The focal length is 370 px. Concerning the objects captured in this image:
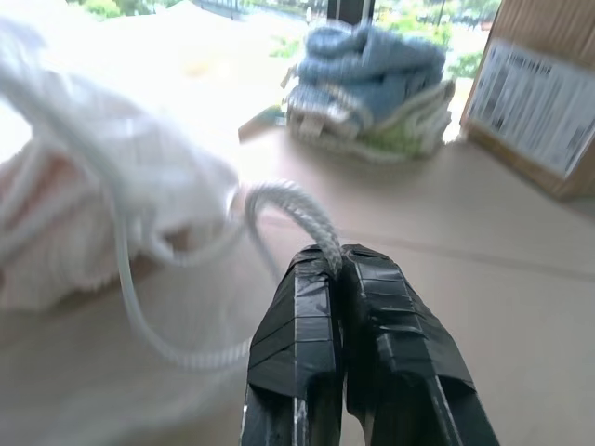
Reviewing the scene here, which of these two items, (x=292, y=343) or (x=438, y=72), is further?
(x=438, y=72)

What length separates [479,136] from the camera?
0.327 meters

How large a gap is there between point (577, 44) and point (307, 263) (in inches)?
11.31

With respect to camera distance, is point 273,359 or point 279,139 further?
point 279,139

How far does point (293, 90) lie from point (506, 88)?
0.182 metres

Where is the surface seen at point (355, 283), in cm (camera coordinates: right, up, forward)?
(1.2, -1.1, 7.0)

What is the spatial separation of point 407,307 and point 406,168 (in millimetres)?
260

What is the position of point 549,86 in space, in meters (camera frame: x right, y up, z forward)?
(0.188, 0.104, 0.265)

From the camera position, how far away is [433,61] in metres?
0.328

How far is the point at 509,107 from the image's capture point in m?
0.295

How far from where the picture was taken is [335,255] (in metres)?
0.081

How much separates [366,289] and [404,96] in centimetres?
30.3

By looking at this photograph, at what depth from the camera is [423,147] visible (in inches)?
12.78

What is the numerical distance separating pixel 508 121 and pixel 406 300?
0.298m

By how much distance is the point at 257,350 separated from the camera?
0.201ft

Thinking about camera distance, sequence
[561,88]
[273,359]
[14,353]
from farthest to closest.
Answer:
[561,88] → [14,353] → [273,359]

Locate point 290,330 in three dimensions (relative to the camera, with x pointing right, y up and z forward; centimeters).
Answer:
(-0.1, -1.8, 6.2)

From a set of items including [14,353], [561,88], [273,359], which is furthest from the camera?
[561,88]

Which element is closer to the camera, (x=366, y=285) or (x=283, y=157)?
(x=366, y=285)

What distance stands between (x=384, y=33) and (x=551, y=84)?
13.1 centimetres

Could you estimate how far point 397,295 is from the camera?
67 millimetres

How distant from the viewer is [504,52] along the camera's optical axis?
0.292 meters

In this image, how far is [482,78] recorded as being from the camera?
30.8 centimetres
